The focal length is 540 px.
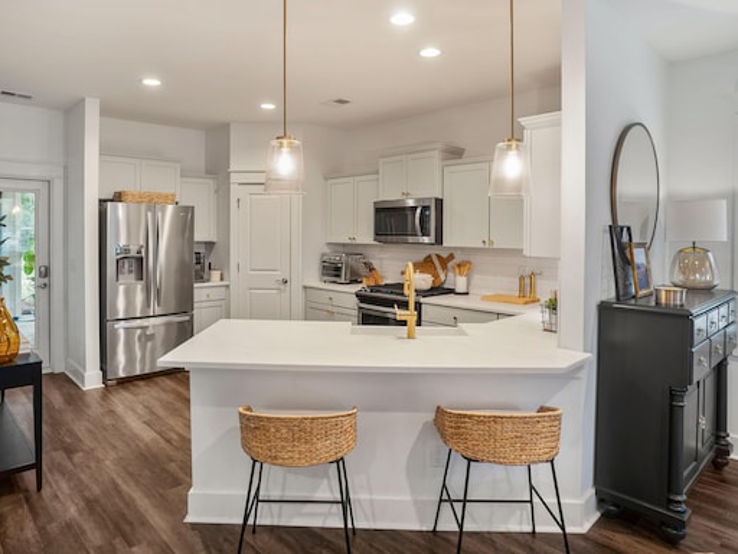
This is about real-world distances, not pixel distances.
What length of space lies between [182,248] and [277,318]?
1.26 m

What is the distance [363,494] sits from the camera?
103 inches

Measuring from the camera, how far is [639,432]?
8.97 ft

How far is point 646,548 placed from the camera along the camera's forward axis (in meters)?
2.54

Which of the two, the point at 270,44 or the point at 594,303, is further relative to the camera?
the point at 270,44

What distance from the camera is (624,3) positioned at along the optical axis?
286 centimetres

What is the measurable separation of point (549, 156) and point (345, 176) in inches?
114

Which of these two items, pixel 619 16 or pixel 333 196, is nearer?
pixel 619 16

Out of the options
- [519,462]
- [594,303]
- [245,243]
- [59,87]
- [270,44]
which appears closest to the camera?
[519,462]

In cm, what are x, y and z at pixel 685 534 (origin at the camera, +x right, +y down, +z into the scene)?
(149, 122, 262)

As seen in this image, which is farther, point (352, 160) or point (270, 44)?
point (352, 160)

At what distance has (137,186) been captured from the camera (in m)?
5.44

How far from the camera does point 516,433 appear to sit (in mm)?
2248

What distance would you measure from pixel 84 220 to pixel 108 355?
129cm

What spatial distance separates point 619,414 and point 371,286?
2833mm

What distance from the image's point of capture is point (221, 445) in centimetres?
260

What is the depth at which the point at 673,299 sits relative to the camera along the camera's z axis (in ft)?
9.31

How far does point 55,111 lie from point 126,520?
14.0 feet

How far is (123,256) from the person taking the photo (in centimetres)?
496

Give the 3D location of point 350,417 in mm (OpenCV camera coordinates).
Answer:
(-79, 597, 2276)

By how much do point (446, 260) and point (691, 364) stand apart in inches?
112

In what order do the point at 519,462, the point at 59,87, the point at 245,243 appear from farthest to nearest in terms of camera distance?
the point at 245,243 > the point at 59,87 > the point at 519,462

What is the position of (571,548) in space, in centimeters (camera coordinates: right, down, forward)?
(93, 125, 251)
